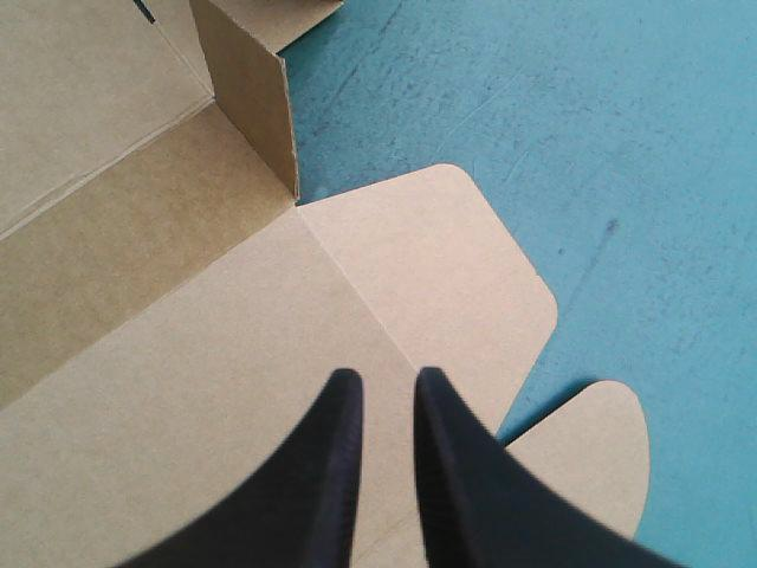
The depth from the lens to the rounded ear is 362 mm.
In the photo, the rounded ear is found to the right of the gripper.
